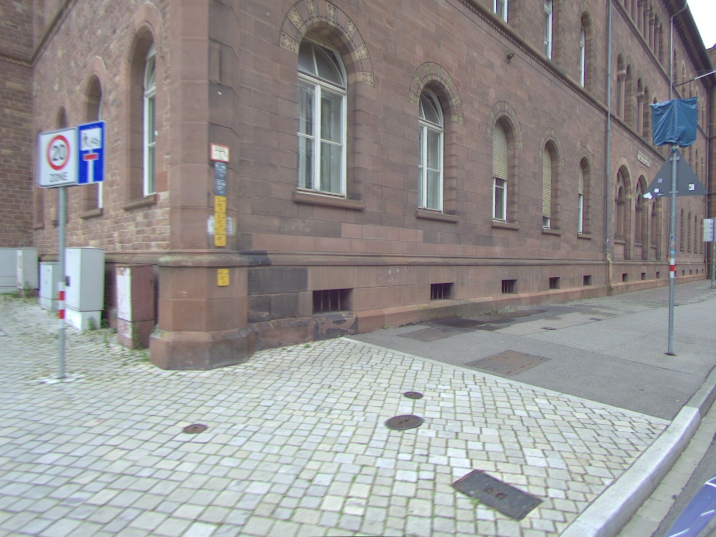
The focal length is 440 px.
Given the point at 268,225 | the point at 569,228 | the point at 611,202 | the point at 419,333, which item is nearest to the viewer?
the point at 268,225

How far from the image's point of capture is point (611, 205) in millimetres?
18350

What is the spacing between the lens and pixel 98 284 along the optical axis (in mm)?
7934

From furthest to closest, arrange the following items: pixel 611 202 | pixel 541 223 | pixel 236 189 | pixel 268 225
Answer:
pixel 611 202 > pixel 541 223 > pixel 268 225 > pixel 236 189

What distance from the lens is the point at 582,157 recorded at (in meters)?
15.8

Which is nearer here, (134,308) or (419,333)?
(134,308)

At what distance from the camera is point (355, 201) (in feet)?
25.2

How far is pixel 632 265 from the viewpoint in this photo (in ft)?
66.3

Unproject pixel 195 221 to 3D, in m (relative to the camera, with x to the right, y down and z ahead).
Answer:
(-1.97, -0.55, 5.41)

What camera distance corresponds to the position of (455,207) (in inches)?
396

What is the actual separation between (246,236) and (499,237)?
24.5 ft

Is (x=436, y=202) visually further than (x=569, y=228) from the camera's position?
No

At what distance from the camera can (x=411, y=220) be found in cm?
890

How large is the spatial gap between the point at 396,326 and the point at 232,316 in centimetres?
355

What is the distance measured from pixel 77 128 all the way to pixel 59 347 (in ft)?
10.5

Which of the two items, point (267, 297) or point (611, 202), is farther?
point (611, 202)

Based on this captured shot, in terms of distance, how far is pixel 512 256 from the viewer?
12.0 metres

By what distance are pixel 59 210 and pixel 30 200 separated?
307 cm

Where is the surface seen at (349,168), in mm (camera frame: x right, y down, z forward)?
(-149, -1715, 7930)

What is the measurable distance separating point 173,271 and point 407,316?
4.59 metres

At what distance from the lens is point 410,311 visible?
8.56 m

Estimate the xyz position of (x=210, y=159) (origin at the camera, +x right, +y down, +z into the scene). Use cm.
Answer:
(-180, -128, 544)

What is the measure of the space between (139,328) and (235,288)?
185cm
